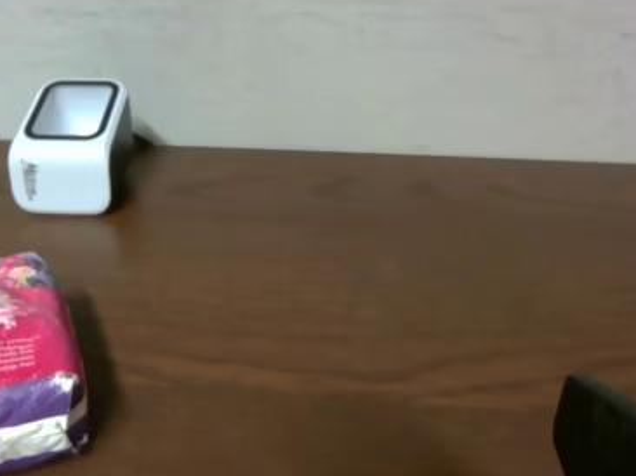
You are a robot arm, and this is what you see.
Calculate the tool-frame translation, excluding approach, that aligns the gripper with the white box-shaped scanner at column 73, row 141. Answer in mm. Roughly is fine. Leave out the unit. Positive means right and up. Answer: [-157, -55]
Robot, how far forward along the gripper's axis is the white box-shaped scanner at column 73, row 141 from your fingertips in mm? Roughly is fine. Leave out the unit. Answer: 386
